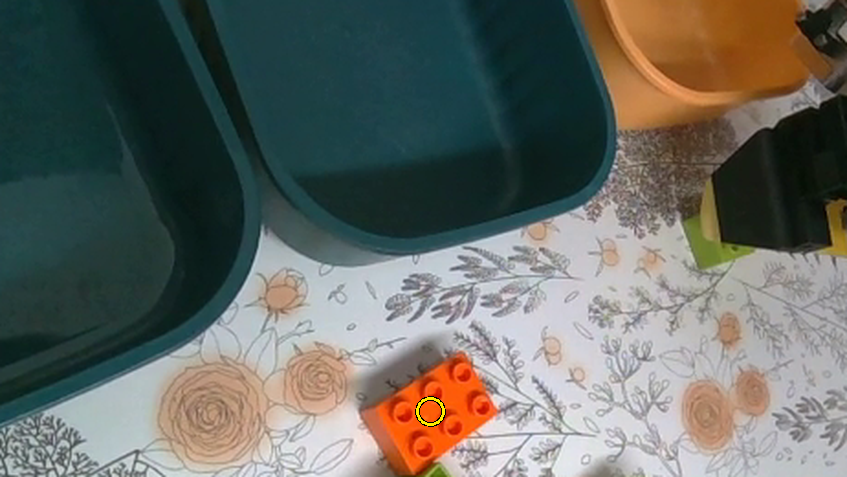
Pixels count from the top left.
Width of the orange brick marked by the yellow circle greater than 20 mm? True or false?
True
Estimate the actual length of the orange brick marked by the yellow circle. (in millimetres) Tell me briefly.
It's 50 mm long.
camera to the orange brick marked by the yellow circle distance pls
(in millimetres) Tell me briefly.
It's 293 mm away.
